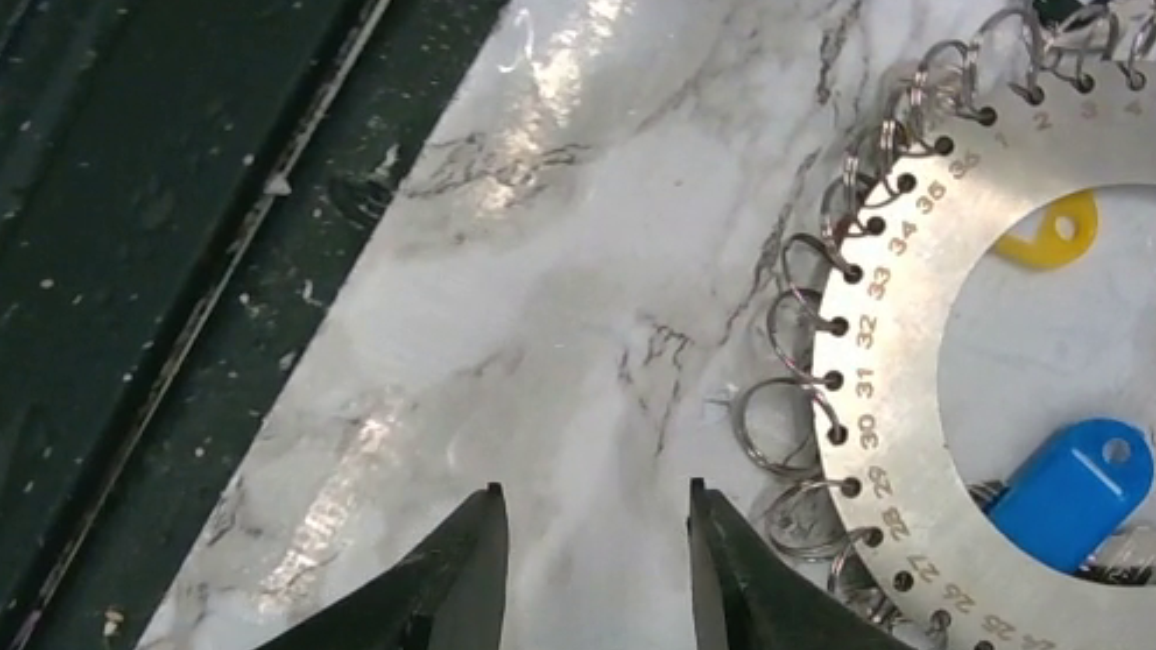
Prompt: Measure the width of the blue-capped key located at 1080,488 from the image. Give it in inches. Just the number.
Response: 0.9

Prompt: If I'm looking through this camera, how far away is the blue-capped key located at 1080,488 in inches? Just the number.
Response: 7.7

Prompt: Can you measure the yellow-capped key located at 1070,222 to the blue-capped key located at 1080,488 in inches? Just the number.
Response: 2.3

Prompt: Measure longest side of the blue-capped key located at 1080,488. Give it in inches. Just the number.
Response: 1.4

